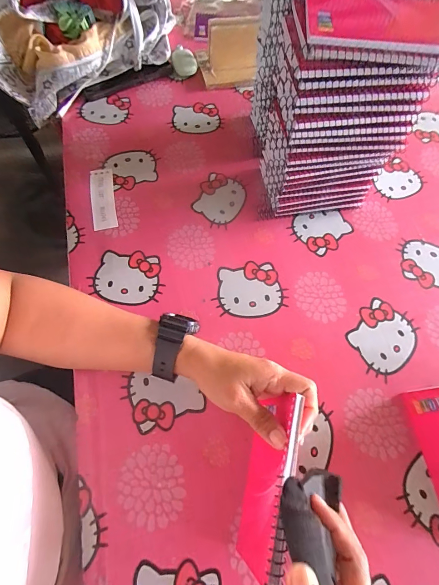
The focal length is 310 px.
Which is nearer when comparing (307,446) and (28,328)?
(28,328)

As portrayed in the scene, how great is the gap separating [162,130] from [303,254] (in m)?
0.306

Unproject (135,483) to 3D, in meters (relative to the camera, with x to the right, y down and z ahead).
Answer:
(-0.081, 0.182, 0.307)

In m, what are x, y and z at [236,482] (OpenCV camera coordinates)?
(0.017, 0.181, 0.309)

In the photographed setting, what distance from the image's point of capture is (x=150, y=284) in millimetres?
383

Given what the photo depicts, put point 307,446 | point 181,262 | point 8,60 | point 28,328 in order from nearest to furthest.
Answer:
point 28,328 → point 307,446 → point 181,262 → point 8,60

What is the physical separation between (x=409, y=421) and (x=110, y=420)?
313 millimetres

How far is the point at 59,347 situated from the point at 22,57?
48.0 centimetres

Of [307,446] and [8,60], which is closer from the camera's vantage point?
[307,446]

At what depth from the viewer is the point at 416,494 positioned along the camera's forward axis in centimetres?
31.5

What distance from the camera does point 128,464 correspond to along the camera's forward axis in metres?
0.313

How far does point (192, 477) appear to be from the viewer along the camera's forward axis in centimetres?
31.1

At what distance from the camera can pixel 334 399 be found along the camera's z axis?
0.344 metres

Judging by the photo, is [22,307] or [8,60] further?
[8,60]

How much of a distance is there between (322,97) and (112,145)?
328 millimetres

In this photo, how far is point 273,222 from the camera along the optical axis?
0.428 m

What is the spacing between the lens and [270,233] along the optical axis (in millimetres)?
422

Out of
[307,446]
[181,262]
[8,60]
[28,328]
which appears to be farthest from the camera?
[8,60]

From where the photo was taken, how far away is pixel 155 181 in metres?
0.448

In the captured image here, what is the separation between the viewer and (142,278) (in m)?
0.386

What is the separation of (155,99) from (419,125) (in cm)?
46.3

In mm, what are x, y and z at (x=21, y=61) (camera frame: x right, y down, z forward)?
(-316, -369, 465)

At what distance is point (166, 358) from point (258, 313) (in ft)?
0.433
